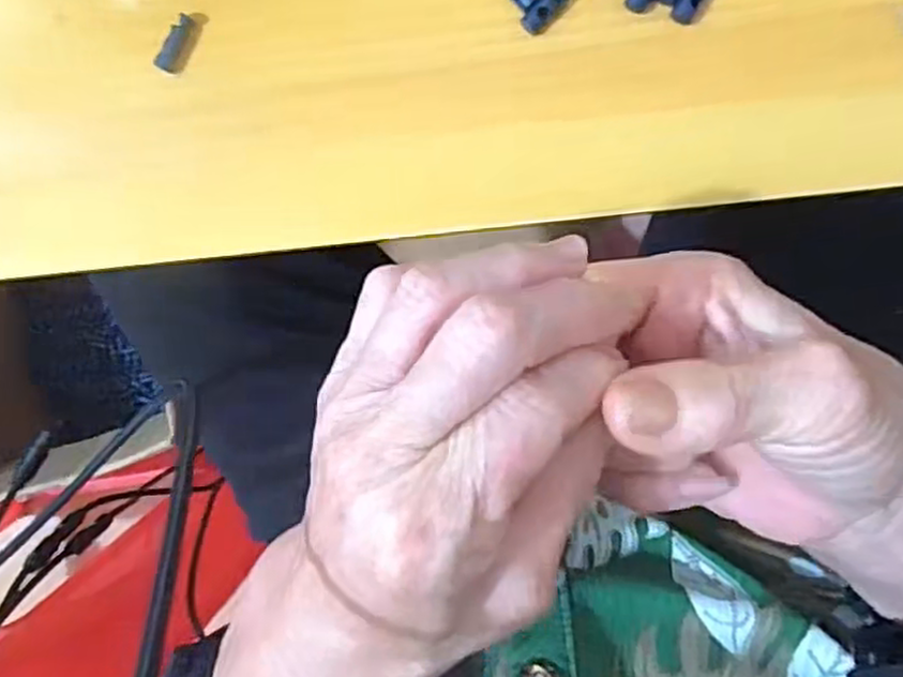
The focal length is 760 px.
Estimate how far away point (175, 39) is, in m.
0.301
